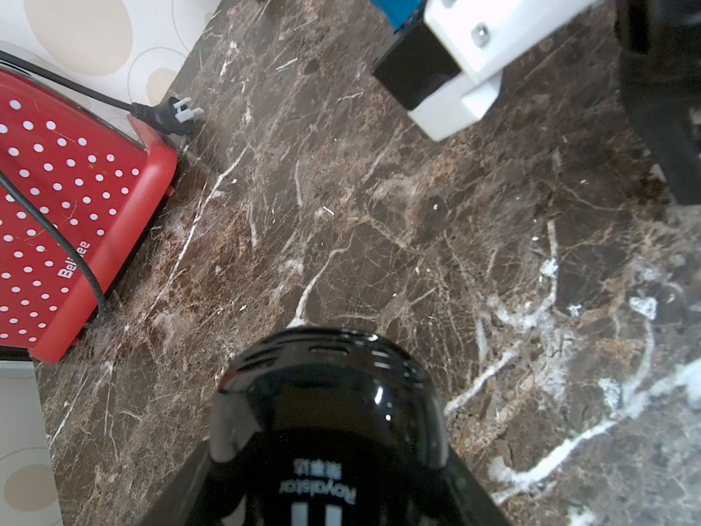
depth reading for the spot at pixel column 46, row 162 - 264 millimetres
distance camera to the electric shaver at pixel column 329, row 434 - 64 millimetres
the spot at pixel column 481, row 184 camera depth - 207 millimetres
